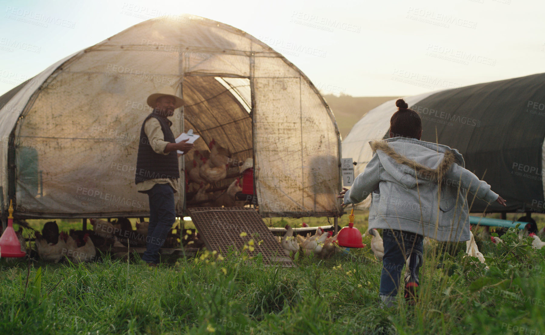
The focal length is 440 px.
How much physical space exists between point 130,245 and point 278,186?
2.65 metres

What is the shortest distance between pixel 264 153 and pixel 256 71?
4.81 ft

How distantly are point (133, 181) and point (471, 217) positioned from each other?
695 centimetres

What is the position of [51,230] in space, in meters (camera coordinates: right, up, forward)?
(-3.46, -0.99, 6.84)

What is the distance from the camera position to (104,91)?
685 cm

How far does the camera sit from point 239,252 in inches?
205

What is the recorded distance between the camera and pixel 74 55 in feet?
22.0

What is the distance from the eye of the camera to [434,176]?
129 inches

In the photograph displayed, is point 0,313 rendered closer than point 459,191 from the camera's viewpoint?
Yes

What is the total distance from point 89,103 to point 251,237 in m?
3.28

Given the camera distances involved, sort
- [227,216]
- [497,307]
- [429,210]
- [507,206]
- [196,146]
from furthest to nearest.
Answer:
[196,146] > [507,206] > [227,216] > [429,210] > [497,307]

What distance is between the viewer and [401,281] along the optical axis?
3297 millimetres

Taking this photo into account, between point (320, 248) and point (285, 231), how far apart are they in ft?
4.26

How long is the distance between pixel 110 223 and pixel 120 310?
515cm

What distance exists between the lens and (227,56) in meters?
7.52

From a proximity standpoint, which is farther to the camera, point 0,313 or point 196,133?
point 196,133

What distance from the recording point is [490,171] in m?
9.16

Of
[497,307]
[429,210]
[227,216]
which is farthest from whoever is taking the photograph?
[227,216]

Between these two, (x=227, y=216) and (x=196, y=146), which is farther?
(x=196, y=146)

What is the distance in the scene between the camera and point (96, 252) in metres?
6.86

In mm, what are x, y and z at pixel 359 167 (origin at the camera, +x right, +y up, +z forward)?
(2529, 9, 12617)

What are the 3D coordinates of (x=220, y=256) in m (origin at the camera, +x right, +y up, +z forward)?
(-0.38, -0.66, 3.21)

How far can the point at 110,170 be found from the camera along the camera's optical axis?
680 centimetres
